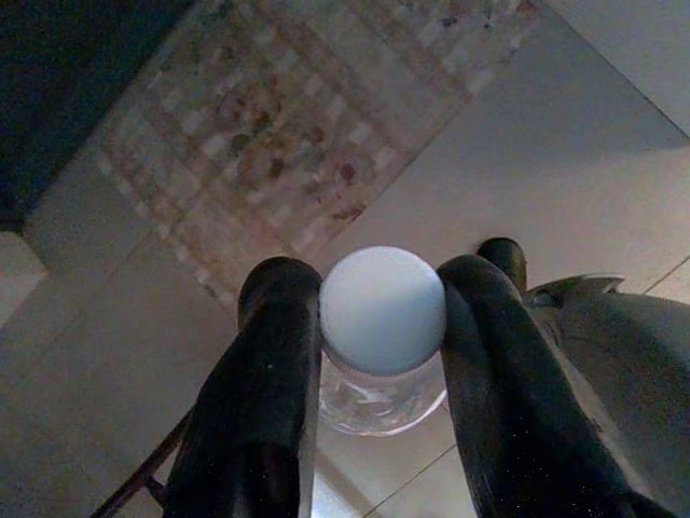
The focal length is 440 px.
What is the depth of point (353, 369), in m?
0.088
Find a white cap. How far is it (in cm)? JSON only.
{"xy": [382, 297], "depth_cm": 8.9}
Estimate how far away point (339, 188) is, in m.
0.686
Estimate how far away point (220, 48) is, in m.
0.696
